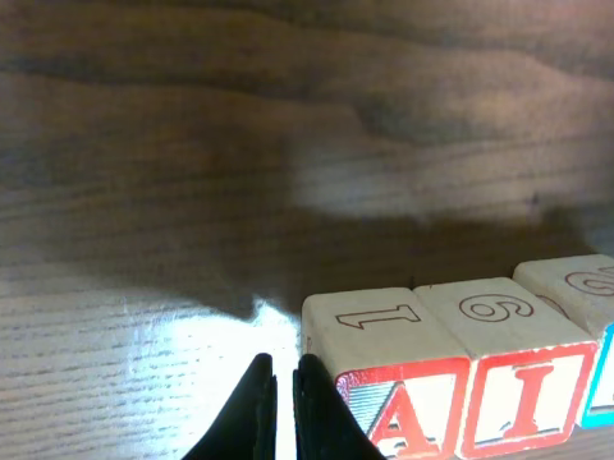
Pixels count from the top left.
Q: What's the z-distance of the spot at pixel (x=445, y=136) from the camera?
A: 10.1 centimeters
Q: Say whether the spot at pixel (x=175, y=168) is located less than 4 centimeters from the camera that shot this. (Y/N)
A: N
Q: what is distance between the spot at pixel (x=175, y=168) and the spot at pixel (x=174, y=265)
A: 2.3 centimeters
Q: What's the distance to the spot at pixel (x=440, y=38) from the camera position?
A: 9.2 centimeters
